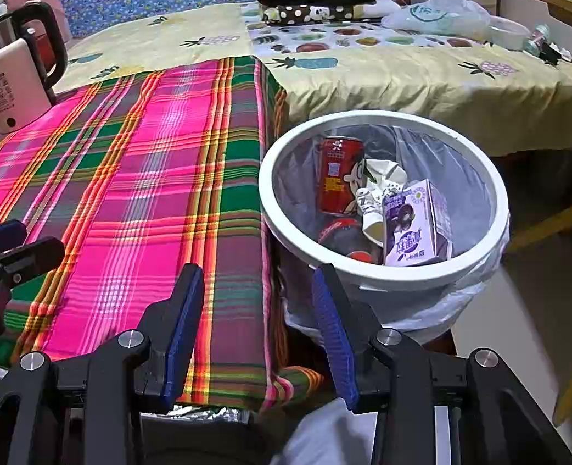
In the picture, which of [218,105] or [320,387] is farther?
[218,105]

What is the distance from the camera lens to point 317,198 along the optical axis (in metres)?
0.373

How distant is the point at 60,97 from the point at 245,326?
0.624m

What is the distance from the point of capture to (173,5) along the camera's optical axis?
1221 mm

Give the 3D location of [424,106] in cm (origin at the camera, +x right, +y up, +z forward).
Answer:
(30.0, 25.7, 64.3)

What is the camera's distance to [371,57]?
730mm

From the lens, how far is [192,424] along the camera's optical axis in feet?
0.574

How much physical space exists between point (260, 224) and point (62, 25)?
1688mm

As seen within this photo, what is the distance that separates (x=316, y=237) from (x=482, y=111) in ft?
1.858

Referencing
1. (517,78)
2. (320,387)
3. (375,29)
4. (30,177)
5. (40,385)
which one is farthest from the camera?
(375,29)

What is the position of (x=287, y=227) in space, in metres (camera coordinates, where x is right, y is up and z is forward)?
(0.001, 0.004, 0.260)

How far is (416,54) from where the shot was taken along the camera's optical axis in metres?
0.751

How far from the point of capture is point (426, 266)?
0.226 m

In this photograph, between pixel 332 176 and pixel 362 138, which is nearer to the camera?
pixel 332 176

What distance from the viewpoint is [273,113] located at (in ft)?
1.651

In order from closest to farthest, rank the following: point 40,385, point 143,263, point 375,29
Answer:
1. point 40,385
2. point 143,263
3. point 375,29

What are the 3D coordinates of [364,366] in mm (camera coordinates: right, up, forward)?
(19, -33, 77)

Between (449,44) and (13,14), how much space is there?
109.0cm

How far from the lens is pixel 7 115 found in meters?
0.434

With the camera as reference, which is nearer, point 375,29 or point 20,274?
point 20,274

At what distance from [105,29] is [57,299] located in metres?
1.551

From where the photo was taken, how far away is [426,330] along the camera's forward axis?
0.796 ft

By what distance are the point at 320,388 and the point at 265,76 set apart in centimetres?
48.0
